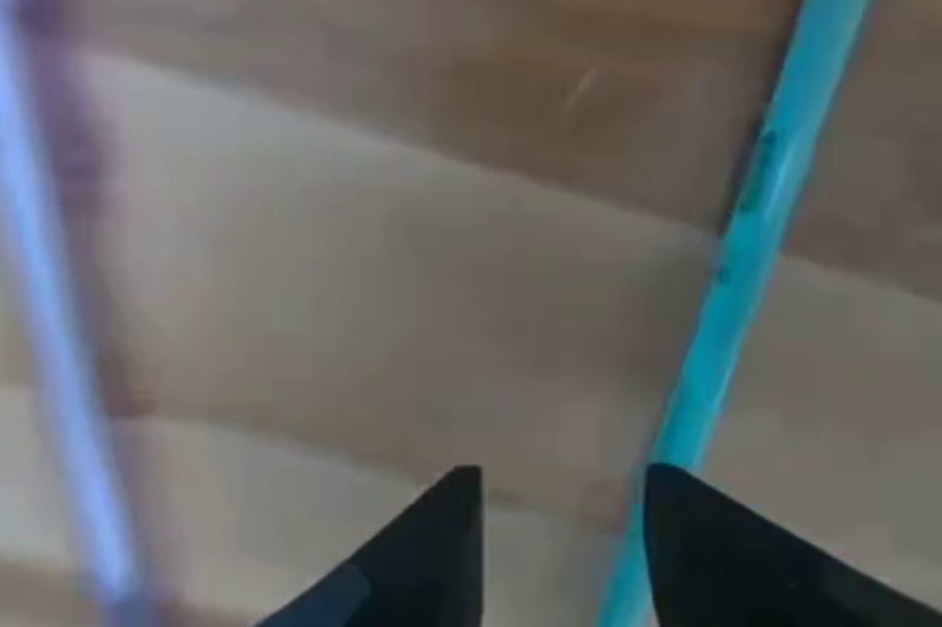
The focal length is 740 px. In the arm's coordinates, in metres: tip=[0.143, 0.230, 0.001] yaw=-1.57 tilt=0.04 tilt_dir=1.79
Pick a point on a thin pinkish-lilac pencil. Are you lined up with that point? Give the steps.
Thin pinkish-lilac pencil: pixel (44, 299)
Going straight down, the gripper lands at: (567, 445)
Offset right in the picture ≈ -0.083 m
Offset up in the picture ≈ 0.025 m
Picture right, in the arm's axes = (cos(yaw), sin(yaw)) = (cos(-1.57), sin(-1.57)) = (0.001, -1.000)
Picture up, in the arm's axes = (-sin(yaw), cos(yaw)) = (1.000, 0.001)
Move = offset right × picture right + offset up × picture up = -0.083 × (0.001, -1.000) + 0.025 × (1.000, 0.001) = (0.025, 0.083) m
Target = tip + move = (0.143, 0.230) + (0.025, 0.083) = (0.168, 0.313) m
Length of the move = √(0.025² + 0.083²) = 0.087 m
Lined up (within 0.02 m)? 0.087 ≥ 0.02, so no
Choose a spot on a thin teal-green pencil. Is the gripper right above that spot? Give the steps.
Thin teal-green pencil: pixel (740, 256)
Going straight down, the gripper lands at: (567, 445)
Offset right in the picture ≈ 0.024 m
Offset up in the picture ≈ 0.032 m
Picture right, in the arm's axes = (cos(yaw), sin(yaw)) = (cos(-1.57), sin(-1.57)) = (0.001, -1.000)
Picture up, in the arm's axes = (-sin(yaw), cos(yaw)) = (1.000, 0.001)
Move = offset right × picture right + offset up × picture up = 0.024 × (0.001, -1.000) + 0.032 × (1.000, 0.001) = (0.032, -0.024) m
Target = tip + move = (0.143, 0.230) + (0.032, -0.024) = (0.175, 0.206) m
Length of the move = √(0.032² + (-0.024)²) = 0.040 m
Lined up (within 0.02 m)? 0.040 ≥ 0.02, so no
